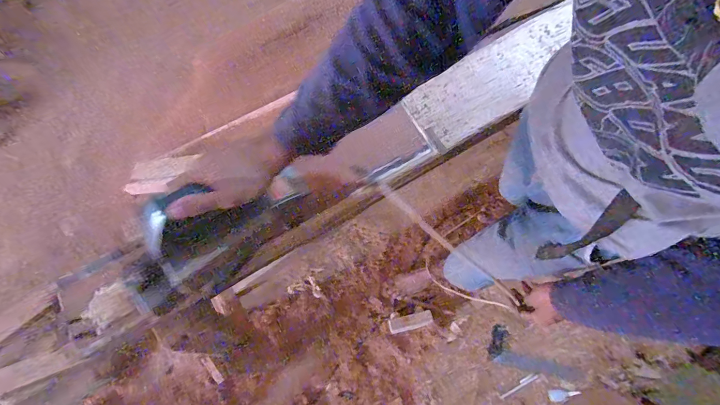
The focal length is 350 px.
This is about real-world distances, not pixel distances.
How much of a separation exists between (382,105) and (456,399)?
124.9 cm

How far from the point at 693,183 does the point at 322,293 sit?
1185 millimetres

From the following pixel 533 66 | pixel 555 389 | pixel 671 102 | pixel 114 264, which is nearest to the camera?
pixel 671 102

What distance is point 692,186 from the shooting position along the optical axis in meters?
0.296

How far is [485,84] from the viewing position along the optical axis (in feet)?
2.183

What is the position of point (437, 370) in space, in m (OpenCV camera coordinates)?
(0.287, 0.625, 1.303)

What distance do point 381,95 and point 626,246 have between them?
1.309 feet

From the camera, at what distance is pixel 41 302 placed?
1.874 feet

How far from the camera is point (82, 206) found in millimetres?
566

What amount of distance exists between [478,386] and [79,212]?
4.336ft

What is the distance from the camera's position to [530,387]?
1.259m

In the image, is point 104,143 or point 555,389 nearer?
point 104,143

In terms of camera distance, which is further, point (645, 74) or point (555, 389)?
point (555, 389)

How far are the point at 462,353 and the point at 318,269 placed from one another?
618mm

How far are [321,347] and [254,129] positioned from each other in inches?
43.32

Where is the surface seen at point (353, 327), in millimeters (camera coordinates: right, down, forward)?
(-24, 472, 1328)

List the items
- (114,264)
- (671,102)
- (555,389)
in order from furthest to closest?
1. (555,389)
2. (114,264)
3. (671,102)

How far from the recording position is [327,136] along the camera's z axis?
418mm

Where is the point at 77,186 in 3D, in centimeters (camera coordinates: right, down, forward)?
(-44.6, -2.5, 55.5)

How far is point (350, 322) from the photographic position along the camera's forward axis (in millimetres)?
1333

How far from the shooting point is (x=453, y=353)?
1.306 metres

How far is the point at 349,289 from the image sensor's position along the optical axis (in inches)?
53.30

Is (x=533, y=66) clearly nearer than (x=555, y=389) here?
Yes
